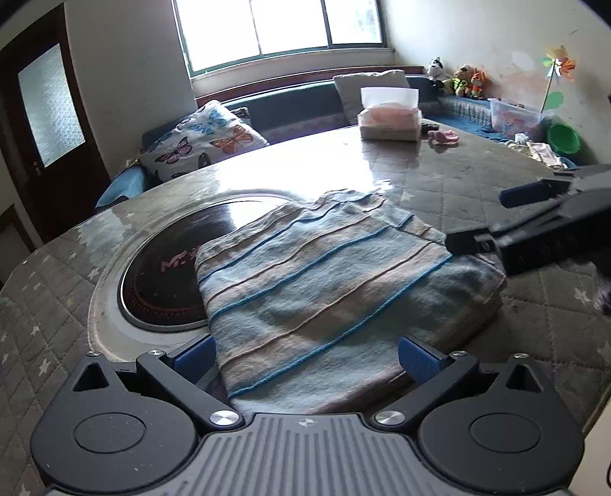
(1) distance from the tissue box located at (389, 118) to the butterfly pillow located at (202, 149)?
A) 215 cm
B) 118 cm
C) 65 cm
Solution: B
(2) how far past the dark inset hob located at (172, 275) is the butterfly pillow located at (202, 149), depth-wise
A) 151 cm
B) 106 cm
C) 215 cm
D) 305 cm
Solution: B
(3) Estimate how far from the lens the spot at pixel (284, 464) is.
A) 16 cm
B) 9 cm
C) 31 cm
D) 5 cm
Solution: D
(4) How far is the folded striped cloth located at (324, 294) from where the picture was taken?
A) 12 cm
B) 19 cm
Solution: B
